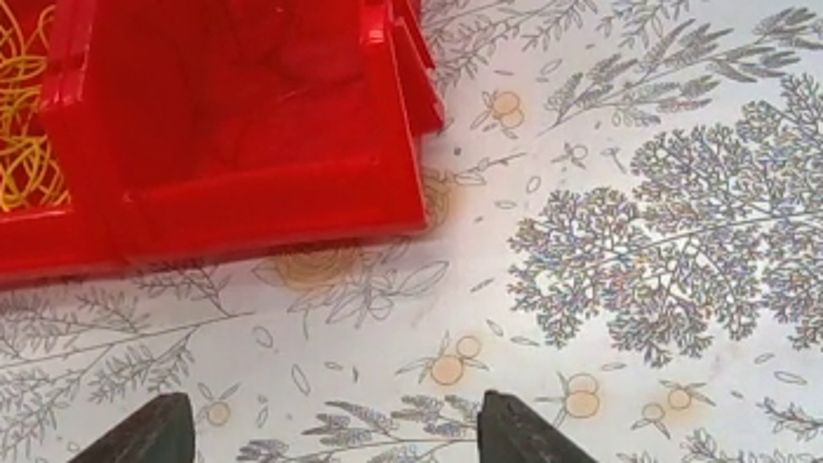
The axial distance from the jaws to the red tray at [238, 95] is 241 millimeters.
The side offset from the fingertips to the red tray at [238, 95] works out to 44 millimeters left.
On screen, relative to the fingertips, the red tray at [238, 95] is higher.
